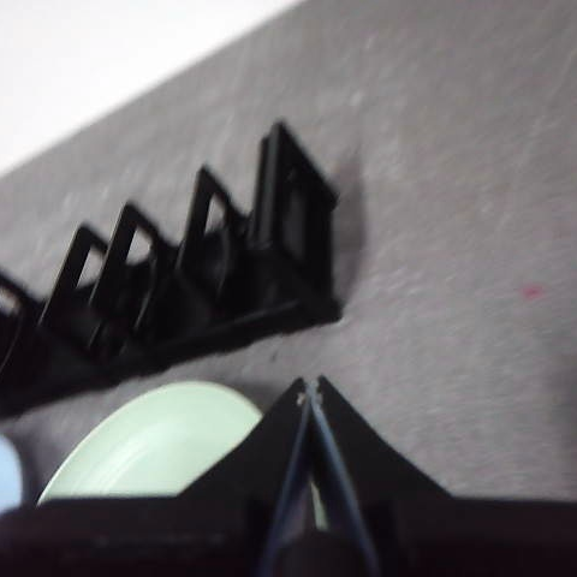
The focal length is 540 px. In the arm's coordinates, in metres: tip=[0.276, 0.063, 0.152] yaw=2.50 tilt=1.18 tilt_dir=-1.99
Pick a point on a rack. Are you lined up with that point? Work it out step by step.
Rack: at (266, 259)
Spot straight below the gripper: (473, 556)
Gap right in the image ≈ -0.065 m
Gap up in the image ≈ 0.142 m
Image right, in the arm's axes = (cos(yaw), sin(yaw)) = (cos(2.50), sin(2.50)) = (-0.801, 0.598)
Image up, in the arm's axes = (-sin(yaw), cos(yaw)) = (-0.598, -0.801)
Move = gap right × image right + gap up × image up = -0.065 × (-0.801, 0.598) + 0.142 × (-0.598, -0.801) = (-0.033, -0.153) m
New position = tip + move = (0.276, 0.063) + (-0.033, -0.153) = (0.243, -0.090) m
Distance to move = √((-0.033)² + (-0.153)²) = 0.157 m
Lined up (within 0.02 m)? 0.157 ≥ 0.02, so no
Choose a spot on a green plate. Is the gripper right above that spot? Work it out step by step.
Green plate: at (159, 439)
Spot straight below the gripper: (473, 556)
Gap right in the image ≈ -0.184 m
Gap up in the image ≈ 0.095 m
Image right, in the arm's axes = (cos(yaw), sin(yaw)) = (cos(2.50), sin(2.50)) = (-0.801, 0.598)
Image up, in the arm's axes = (-sin(yaw), cos(yaw)) = (-0.598, -0.801)
Move = gap right × image right + gap up × image up = -0.184 × (-0.801, 0.598) + 0.095 × (-0.598, -0.801) = (0.091, -0.186) m
New position = tip + move = (0.276, 0.063) + (0.091, -0.186) = (0.367, -0.123) m
Distance to move = √(0.091² + (-0.186)²) = 0.207 m
Lined up (within 0.02 m)? 0.207 ≥ 0.02, so no
